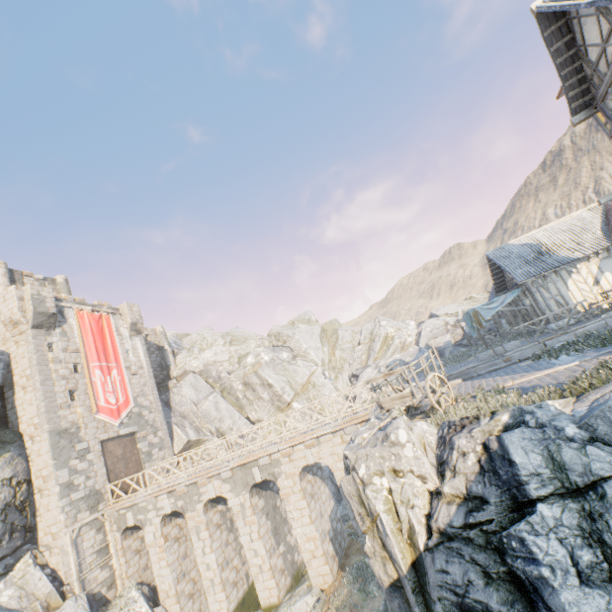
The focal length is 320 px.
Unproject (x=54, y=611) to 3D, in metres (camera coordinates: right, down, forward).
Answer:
(-11.73, 14.29, 14.48)

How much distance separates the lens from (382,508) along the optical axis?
6.33m

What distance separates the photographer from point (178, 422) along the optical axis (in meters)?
28.3

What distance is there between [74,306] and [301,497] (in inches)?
812

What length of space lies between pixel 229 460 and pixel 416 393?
12611 millimetres

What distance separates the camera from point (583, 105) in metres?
10.7

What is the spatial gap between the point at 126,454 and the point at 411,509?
74.5 feet

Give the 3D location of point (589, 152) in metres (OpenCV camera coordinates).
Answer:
(70.74, -38.12, 80.01)

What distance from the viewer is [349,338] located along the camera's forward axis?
4114 cm

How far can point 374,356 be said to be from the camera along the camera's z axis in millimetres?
34760

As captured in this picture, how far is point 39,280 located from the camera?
27.2 metres

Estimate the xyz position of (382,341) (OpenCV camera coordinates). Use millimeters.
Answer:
(8642, 4076, 35917)

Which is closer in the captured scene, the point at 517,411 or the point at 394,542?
the point at 517,411

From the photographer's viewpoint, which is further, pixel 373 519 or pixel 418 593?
pixel 373 519

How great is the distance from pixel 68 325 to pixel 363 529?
23.6m

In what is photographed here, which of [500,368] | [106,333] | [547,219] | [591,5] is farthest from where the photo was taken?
[547,219]

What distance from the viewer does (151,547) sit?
17.7 metres

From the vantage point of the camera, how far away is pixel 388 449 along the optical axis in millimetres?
6866

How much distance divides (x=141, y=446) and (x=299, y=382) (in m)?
16.6

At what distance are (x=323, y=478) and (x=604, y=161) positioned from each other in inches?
3777

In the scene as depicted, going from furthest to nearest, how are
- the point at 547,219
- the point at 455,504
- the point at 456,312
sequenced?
the point at 547,219, the point at 456,312, the point at 455,504

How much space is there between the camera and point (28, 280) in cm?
2637

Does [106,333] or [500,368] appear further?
[106,333]
